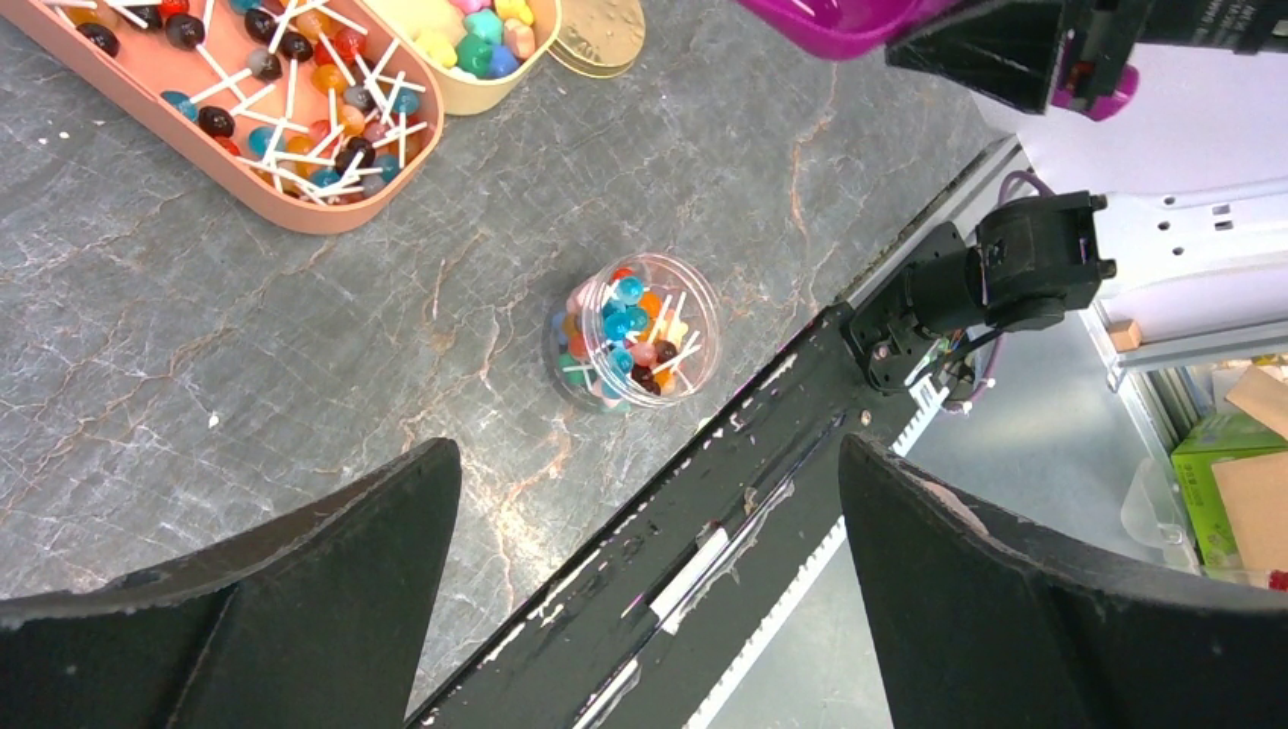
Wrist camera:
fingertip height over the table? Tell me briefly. The tool tip's height over the table is 21.1 cm.
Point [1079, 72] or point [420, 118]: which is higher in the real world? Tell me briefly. Of point [1079, 72] and point [420, 118], point [1079, 72] is higher.
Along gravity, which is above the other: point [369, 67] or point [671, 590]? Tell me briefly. Of point [369, 67] and point [671, 590], point [369, 67] is higher.
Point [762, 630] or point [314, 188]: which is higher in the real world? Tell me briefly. Of point [762, 630] and point [314, 188], point [314, 188] is higher.
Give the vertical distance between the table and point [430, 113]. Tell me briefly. Measured up from the table, point [430, 113] is at 3.7 cm.
